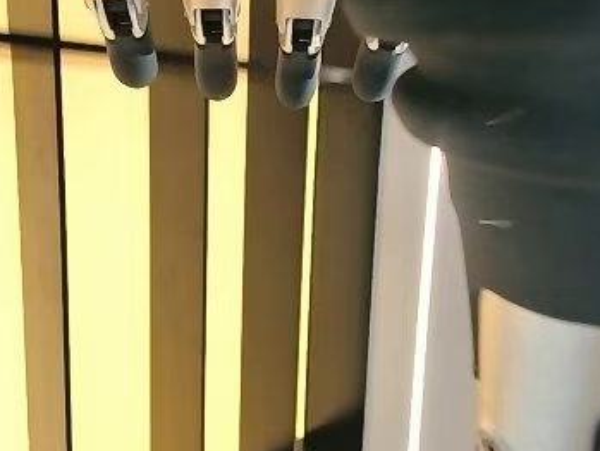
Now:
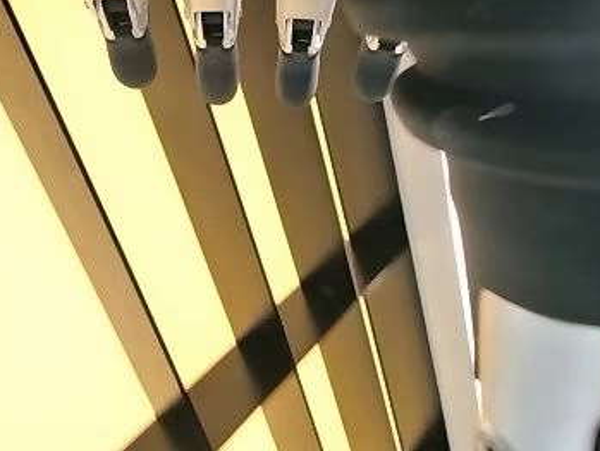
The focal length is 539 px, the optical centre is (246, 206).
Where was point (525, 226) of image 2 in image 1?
on the gripper
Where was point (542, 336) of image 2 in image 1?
on the gripper
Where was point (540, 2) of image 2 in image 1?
on the gripper
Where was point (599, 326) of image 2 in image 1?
on the gripper
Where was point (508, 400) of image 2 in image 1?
on the gripper
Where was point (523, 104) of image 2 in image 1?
on the gripper
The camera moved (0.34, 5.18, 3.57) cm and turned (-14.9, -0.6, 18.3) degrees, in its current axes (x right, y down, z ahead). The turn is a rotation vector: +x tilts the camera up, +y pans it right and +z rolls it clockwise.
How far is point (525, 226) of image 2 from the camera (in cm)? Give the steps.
Same point in image 1: it moves with the camera, so can't triangulate
Depth by eye ≈ 6.7 cm
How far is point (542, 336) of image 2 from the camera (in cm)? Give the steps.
Same point in image 1: it moves with the camera, so can't triangulate
Depth by eye ≈ 7.5 cm
